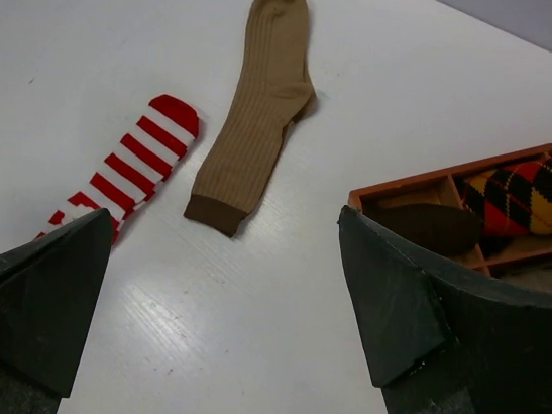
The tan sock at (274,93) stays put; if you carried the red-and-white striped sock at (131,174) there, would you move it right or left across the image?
Right.

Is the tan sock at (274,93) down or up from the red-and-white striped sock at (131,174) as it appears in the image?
Up.

